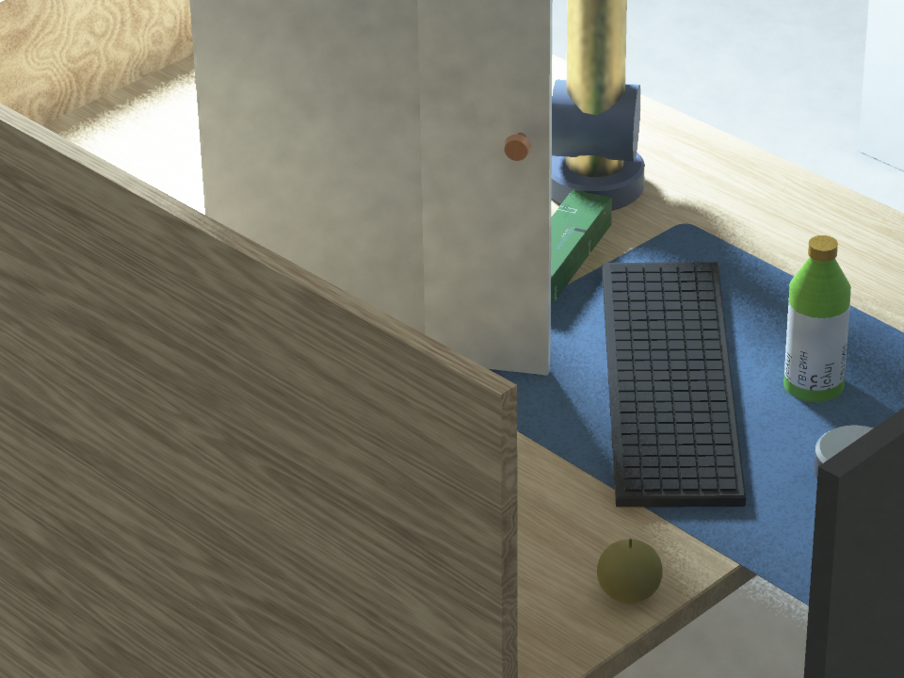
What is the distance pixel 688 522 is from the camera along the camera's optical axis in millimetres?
2956

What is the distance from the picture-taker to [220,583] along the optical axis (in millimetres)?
2932

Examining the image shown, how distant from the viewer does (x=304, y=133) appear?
9.966 feet

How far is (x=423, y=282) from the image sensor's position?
10.303ft

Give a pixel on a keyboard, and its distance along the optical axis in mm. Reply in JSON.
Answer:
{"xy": [670, 386], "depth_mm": 3125}

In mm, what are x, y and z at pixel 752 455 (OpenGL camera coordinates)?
(309, -119, -3046)

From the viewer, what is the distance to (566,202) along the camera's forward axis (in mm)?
3387

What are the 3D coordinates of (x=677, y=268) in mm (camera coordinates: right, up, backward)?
(252, 78, -3313)

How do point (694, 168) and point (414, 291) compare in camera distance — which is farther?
point (694, 168)

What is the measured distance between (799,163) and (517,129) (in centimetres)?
187.4

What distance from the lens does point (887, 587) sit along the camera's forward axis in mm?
2341

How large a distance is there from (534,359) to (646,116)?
57.0cm

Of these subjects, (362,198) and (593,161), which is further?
(593,161)

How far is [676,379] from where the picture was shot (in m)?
3.131

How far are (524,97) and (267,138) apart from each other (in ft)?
0.891

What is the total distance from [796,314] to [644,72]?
2031 millimetres

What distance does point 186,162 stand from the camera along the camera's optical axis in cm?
354.7

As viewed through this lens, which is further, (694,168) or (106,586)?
(694,168)
